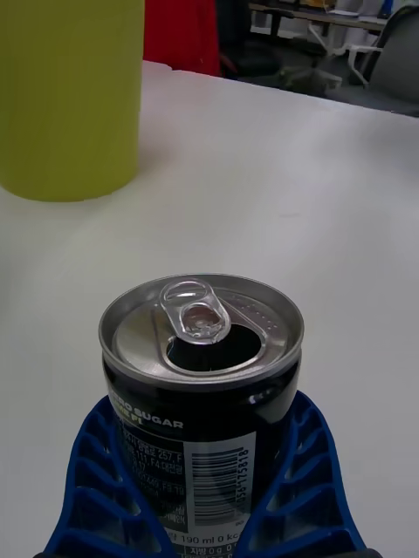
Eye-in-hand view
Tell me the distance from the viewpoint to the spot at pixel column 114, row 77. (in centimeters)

29.6 cm

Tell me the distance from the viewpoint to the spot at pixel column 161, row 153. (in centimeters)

45.1 cm

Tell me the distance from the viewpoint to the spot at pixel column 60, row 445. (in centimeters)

18.6 cm

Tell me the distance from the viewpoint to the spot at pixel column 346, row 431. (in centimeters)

20.5 cm

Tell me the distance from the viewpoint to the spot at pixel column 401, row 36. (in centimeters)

184.6 cm

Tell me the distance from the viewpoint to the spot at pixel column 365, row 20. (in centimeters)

283.1 cm

